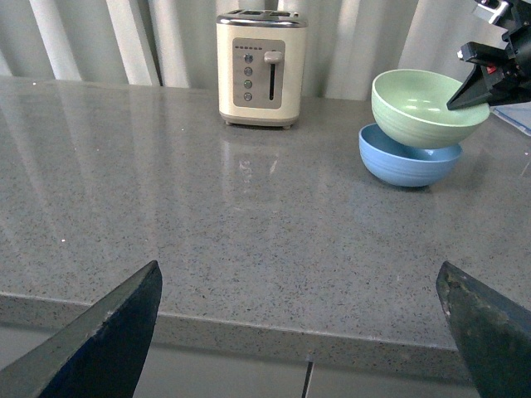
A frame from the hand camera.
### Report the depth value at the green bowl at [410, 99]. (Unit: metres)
0.47 m

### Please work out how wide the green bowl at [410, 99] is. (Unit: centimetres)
13 cm

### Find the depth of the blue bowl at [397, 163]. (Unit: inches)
16 in

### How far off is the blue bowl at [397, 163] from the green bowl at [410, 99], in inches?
5 in

